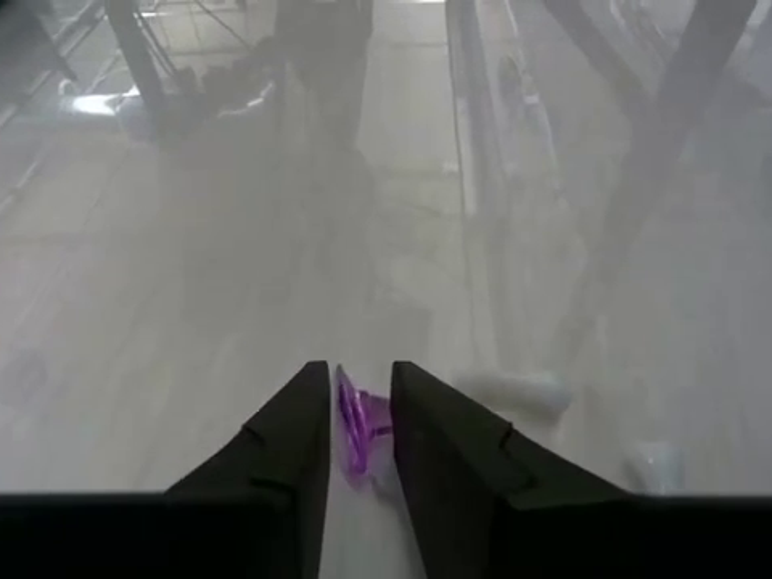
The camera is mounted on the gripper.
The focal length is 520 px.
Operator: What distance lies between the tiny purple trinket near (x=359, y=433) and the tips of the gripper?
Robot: 1.0 cm.
